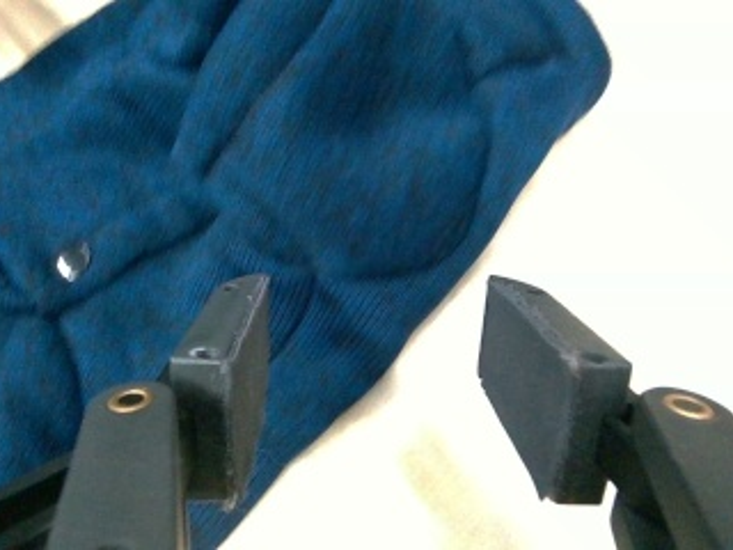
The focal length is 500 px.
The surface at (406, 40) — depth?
18.7 cm
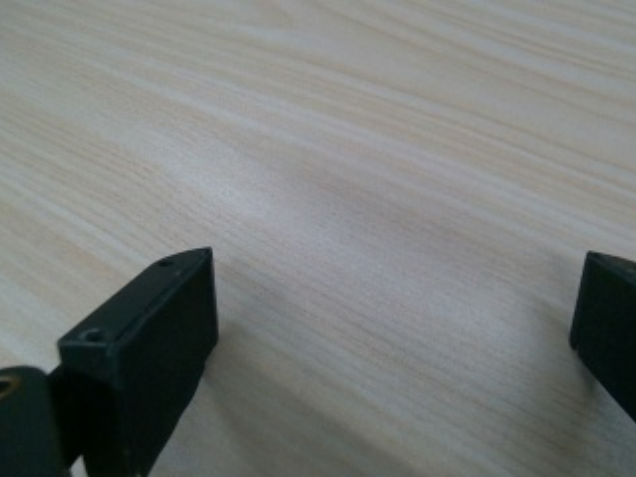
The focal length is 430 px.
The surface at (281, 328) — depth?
10.7 cm
